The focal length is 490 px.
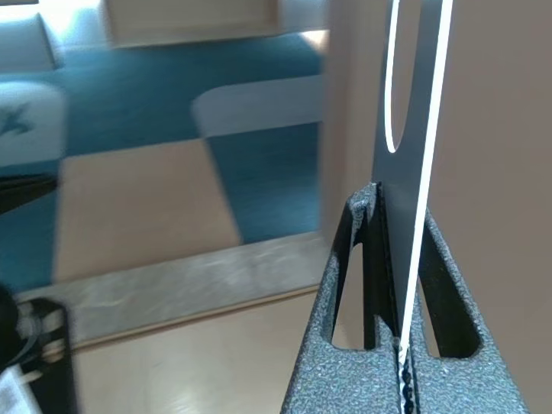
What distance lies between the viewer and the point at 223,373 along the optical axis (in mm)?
1196

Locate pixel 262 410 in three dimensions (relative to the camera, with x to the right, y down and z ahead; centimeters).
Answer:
(-3.0, 46.2, 111.5)

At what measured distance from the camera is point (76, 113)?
2265 millimetres

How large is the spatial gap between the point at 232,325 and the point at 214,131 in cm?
103.2

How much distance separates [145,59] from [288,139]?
1099 mm

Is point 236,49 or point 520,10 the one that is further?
point 236,49

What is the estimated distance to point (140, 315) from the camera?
1.34 metres

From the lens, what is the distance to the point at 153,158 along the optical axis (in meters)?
1.97

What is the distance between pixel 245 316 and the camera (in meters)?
1.33

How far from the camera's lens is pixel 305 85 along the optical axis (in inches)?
97.70

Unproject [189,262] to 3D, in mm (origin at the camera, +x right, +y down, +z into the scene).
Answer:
(-248, 163, 1482)

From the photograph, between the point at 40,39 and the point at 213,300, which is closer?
the point at 213,300

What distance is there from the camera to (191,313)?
1334 millimetres

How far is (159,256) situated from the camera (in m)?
1.53

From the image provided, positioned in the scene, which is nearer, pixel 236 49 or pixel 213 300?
pixel 213 300

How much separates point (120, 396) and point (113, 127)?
129.7 cm

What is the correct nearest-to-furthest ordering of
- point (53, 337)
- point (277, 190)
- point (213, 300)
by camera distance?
point (53, 337) < point (213, 300) < point (277, 190)

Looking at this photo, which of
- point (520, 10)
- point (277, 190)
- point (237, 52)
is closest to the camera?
point (520, 10)

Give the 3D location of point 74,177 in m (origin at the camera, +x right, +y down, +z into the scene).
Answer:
(-0.714, -0.103, 1.876)

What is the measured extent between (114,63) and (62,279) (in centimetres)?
156.0

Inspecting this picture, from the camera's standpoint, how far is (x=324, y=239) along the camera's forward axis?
1521 mm

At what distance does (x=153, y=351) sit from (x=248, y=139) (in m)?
1.05

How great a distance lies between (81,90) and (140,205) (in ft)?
3.27
